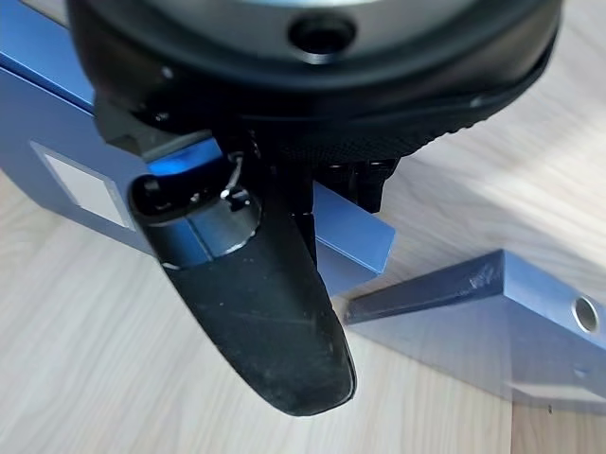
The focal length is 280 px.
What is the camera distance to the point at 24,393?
0.786 ft

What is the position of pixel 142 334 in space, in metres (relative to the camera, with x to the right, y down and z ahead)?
(-0.158, 0.097, 0.282)

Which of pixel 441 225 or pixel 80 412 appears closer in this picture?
pixel 441 225

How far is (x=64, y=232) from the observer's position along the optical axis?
28.5 cm

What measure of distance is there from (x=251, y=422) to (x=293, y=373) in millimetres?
268

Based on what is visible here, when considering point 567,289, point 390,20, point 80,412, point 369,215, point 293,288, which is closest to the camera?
point 390,20

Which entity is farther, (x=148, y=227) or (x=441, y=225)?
(x=441, y=225)

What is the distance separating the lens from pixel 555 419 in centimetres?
39.2

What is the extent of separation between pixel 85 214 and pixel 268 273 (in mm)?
281

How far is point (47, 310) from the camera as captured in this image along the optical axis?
0.862 feet

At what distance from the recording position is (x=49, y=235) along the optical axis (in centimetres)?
28.0

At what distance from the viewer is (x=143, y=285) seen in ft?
0.964

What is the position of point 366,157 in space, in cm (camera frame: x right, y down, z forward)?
(1.6, -2.0, 7.1)

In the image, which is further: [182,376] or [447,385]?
[447,385]

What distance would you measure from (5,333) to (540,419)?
633 mm

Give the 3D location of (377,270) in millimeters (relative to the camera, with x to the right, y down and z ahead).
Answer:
(39, 18, 149)

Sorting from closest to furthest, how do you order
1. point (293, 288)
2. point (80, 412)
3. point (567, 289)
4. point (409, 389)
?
point (293, 288), point (567, 289), point (80, 412), point (409, 389)

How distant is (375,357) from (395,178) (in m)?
0.280

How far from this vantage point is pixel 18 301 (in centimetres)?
25.8

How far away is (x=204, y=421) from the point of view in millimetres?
277

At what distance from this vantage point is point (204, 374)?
0.289m

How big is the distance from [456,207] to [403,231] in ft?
0.142

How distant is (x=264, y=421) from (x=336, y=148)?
1.042 feet
